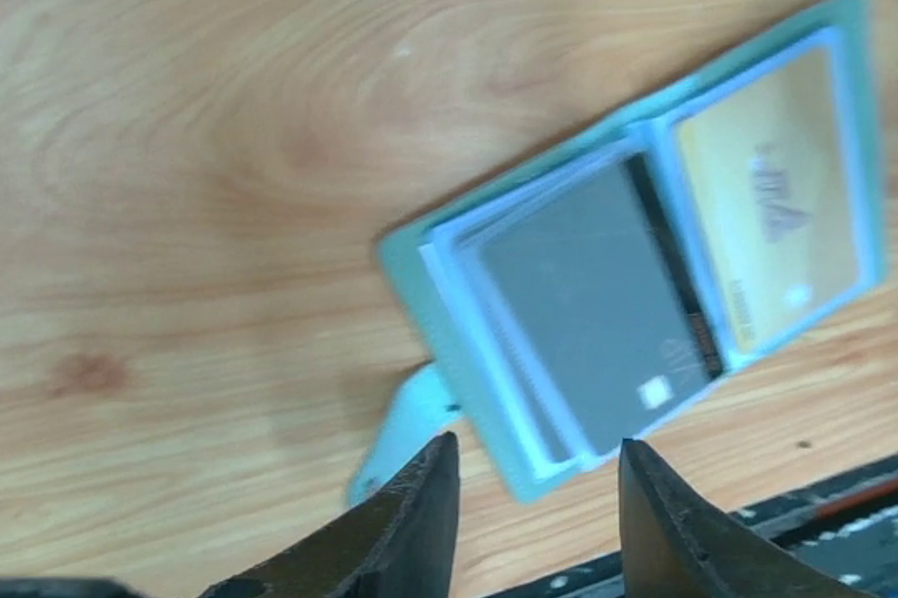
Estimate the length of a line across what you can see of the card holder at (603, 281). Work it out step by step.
Real size ≈ 17.9 cm
Edges: (394, 404), (878, 141)
Size in the image = √((878 − 394)² + (404 − 141)²) = 551 px
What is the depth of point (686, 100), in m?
0.20
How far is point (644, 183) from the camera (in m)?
0.20
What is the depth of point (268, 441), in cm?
20.0
